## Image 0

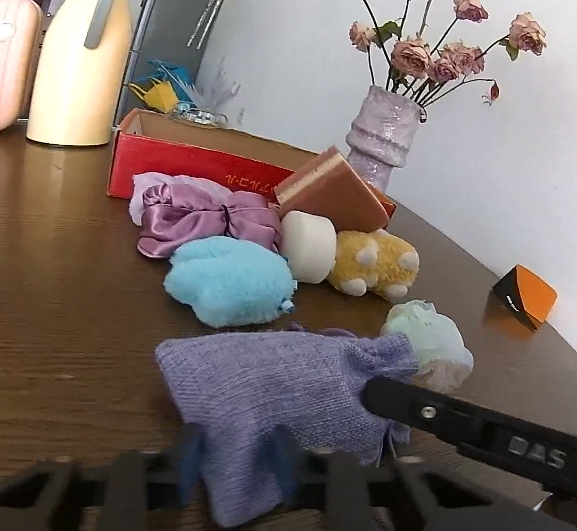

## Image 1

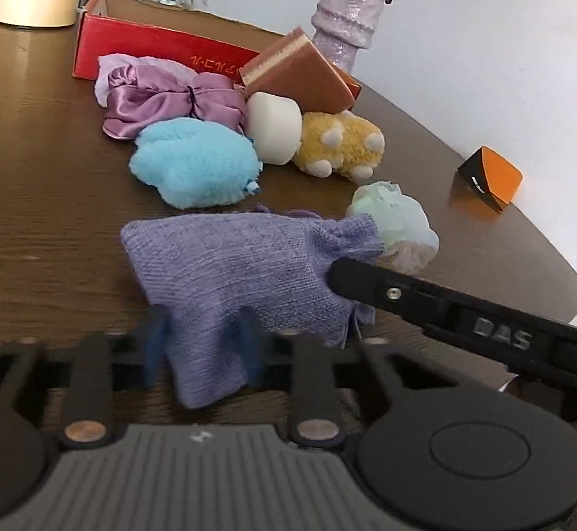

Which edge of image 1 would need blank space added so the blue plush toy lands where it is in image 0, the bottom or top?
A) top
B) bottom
A) top
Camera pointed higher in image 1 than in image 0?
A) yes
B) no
B) no
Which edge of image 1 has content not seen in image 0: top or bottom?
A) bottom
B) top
A) bottom
